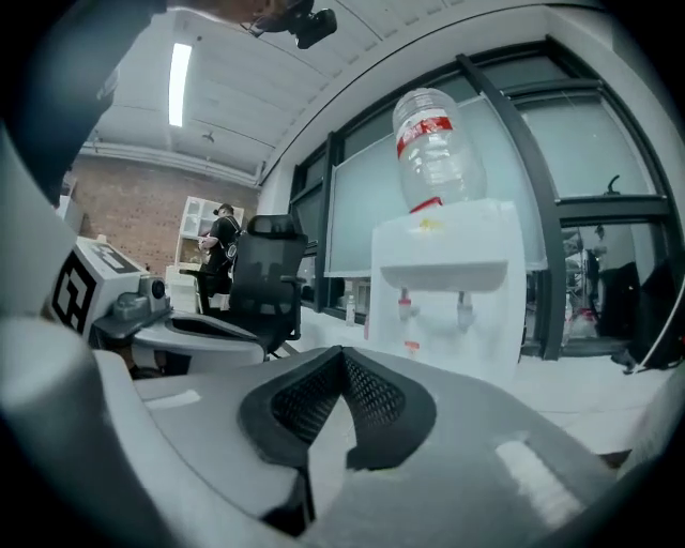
I'm trying to figure out how much farther back the surface at (x=386, y=280) is than the surface at (x=437, y=305). Any idea?
A) 73 mm B) 48 mm C) 32 mm
Answer: A
In this picture, how far from the camera is the surface at (x=401, y=206)?
A) 4329 mm B) 8736 mm C) 1063 mm D) 2145 mm
Answer: C
I'd like the distance from the camera to the surface at (x=331, y=123).
A) 8400 mm B) 2721 mm C) 1548 mm D) 4781 mm
Answer: C
How much distance lies between the surface at (x=331, y=123) and the surface at (x=401, y=206), point to point?
A) 5099 mm B) 1487 mm C) 803 mm D) 2753 mm
Answer: B
